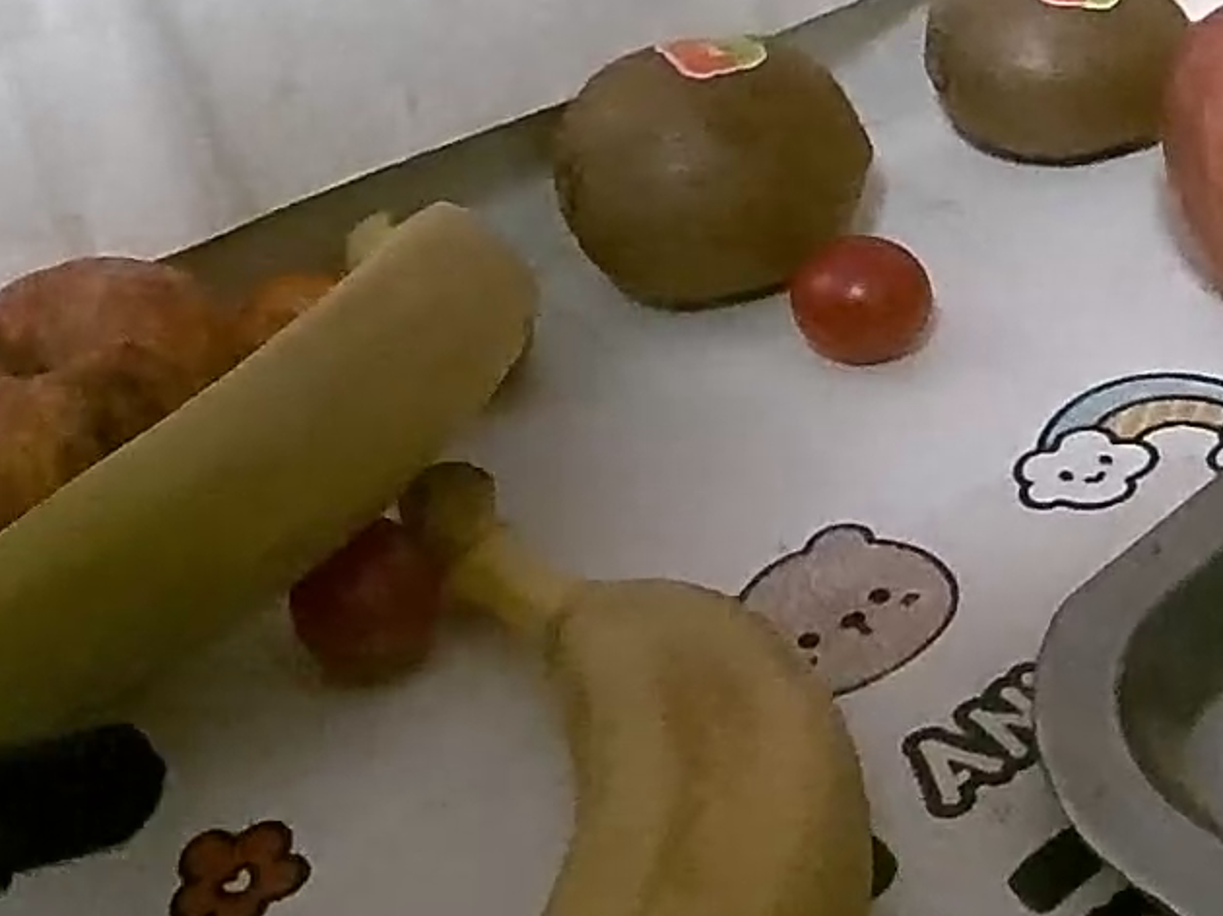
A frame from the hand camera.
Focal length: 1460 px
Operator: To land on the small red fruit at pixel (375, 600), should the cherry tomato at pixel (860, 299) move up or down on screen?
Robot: down
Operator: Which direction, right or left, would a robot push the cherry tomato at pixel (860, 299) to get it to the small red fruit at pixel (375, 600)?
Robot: left
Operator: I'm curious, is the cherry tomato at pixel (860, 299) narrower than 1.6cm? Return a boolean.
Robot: false
